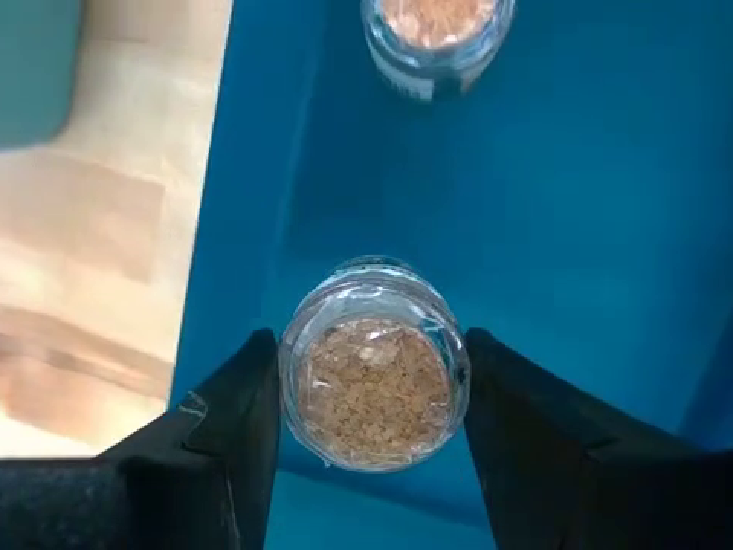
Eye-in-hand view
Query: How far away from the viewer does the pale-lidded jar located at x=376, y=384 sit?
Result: approx. 9.3 centimetres
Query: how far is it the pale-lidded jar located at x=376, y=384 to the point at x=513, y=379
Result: approx. 2.5 centimetres
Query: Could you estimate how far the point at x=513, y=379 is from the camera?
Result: approx. 8.2 centimetres
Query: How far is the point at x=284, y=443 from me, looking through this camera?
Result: approx. 22.0 centimetres
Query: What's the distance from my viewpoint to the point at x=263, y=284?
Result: approx. 20.5 centimetres
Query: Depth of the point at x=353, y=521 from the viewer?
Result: approx. 20.7 centimetres
